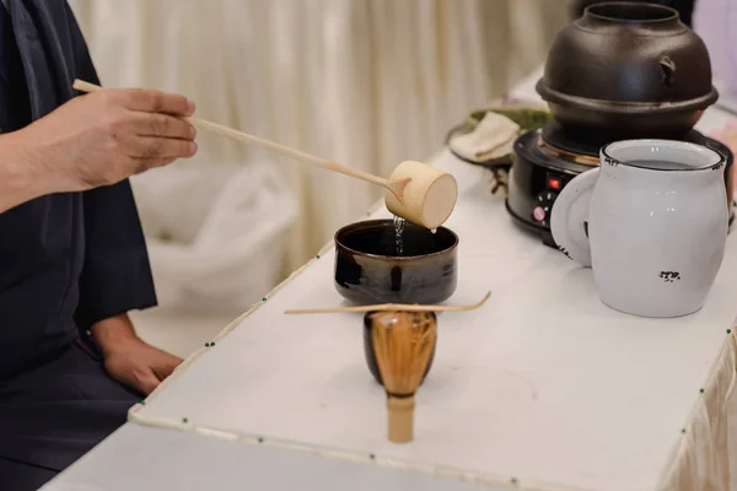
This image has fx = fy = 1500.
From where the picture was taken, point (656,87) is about 162 cm away.
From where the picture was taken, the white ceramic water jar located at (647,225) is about 145 cm away.
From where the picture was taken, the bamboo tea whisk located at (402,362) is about 125 cm away.
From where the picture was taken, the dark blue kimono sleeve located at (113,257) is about 186 cm away.
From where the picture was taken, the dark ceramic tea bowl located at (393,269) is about 146 cm away.
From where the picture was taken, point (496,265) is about 164 cm away.
